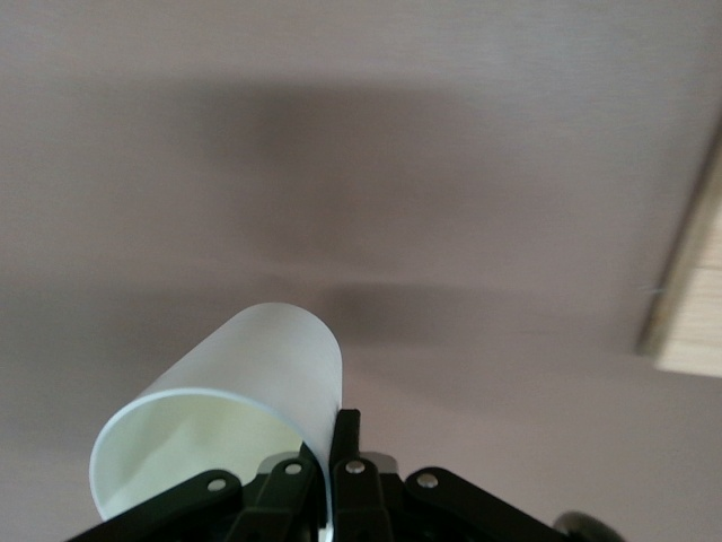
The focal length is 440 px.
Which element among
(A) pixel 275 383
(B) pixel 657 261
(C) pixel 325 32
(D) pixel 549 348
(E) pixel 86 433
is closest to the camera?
(A) pixel 275 383

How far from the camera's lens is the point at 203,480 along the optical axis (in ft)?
0.358

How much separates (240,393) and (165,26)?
157mm

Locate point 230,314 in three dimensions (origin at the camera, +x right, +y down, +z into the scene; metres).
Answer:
(-0.070, 0.022, 0.230)

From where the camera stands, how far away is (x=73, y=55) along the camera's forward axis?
0.187 meters

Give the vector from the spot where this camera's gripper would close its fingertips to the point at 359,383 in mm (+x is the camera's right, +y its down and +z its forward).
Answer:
(8, 1, 76)

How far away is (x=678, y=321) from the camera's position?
0.196 metres

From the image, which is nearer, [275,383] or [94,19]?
[275,383]

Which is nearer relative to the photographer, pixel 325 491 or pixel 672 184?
pixel 325 491

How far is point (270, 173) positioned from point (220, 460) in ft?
0.403

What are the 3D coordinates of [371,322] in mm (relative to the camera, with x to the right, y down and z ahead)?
(4, 25, 224)

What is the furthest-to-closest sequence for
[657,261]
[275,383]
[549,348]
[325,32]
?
[549,348], [657,261], [325,32], [275,383]

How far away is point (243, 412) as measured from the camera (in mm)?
187

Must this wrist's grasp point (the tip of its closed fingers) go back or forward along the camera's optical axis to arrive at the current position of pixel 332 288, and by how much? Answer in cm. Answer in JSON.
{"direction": "forward", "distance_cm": 5.5}

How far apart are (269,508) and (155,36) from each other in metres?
0.186

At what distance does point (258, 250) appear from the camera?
21.4 cm

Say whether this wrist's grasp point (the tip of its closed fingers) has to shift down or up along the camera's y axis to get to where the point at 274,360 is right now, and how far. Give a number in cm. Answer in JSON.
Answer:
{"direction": "up", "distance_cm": 3.3}

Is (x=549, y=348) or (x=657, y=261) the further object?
(x=549, y=348)

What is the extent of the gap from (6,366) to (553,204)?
0.317 metres

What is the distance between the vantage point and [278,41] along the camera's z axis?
177 mm

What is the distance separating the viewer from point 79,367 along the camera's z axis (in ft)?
0.832

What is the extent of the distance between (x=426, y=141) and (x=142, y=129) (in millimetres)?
128

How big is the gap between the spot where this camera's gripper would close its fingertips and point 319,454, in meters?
0.039

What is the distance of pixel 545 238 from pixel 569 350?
62mm

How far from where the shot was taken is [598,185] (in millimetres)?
187

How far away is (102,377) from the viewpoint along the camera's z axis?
255mm

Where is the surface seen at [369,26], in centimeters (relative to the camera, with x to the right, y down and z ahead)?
(0.2, -9.8, 17.2)
